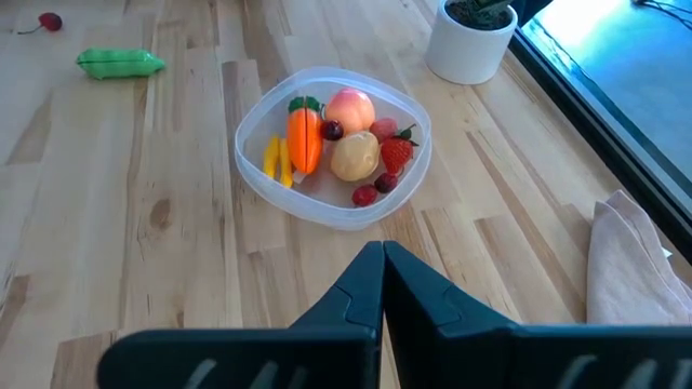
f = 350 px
Looking through the camera, the green cucumber near (120, 63) is about 41.6 centimetres away.
The estimated width of the green cucumber near (120, 63) is 3.4 centimetres.
